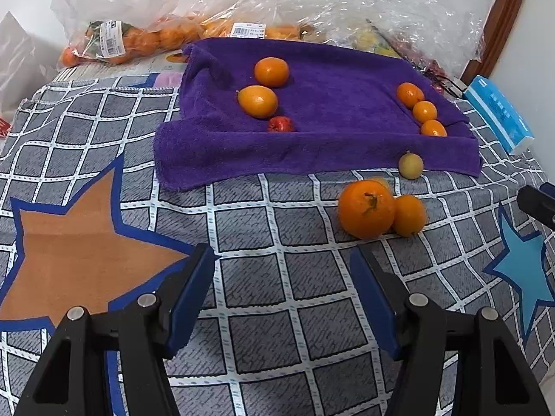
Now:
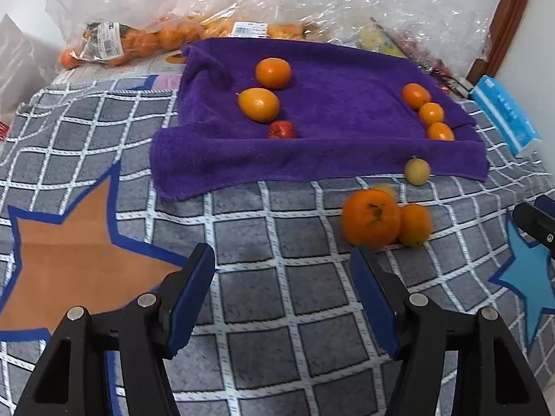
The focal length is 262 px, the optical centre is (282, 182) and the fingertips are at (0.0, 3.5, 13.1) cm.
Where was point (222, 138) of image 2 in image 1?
[223, 131]
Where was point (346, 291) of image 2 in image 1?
[343, 277]
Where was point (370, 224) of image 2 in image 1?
[365, 213]
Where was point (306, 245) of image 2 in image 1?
[304, 233]
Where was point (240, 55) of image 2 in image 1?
[239, 54]
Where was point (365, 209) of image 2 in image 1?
[360, 199]
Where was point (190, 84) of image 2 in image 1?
[192, 81]
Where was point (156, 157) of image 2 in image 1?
[160, 149]
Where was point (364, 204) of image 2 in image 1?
[359, 194]
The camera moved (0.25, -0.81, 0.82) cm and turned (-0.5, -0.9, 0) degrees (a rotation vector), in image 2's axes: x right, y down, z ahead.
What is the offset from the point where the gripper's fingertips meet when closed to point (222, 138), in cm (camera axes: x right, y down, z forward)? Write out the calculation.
Same point in image 1: (223, 131)
Lens distortion: small
Corrected for the turn = (223, 131) rotated by (0.5, 0.9, 0) degrees = (227, 129)
Disparity in y = 129 - 138 = -9 px, too small to triangulate
Depth by eye ≈ 17.7 cm
Right of the camera = (x - centre x) × depth / focal length = (222 - 282) × 17.7 / 262 = -4.1 cm
Down from the camera = (y - centre y) × depth / focal length = (138 - 182) × 17.7 / 262 = -3.0 cm
From the fingertips = (right, down, depth) - fingertips = (-4.1, -3.0, 17.7) - (0.0, 3.5, 13.1) = (-4.1, -6.5, 4.6) cm
If I closed now, would that point be between the fingertips? no
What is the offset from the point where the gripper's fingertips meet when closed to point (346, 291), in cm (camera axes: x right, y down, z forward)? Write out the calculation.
Same point in image 1: (343, 277)
Lens distortion: too large to triangulate
Depth by eye ≈ 15.6 cm
Right of the camera ≈ 4.1 cm
Down from the camera ≈ 7.1 cm
From the fingertips = (right, down, depth) - fingertips = (4.1, 7.1, 15.6) - (0.0, 3.5, 13.1) = (4.1, 3.6, 2.5) cm
If I closed now, would that point be between the fingertips? no
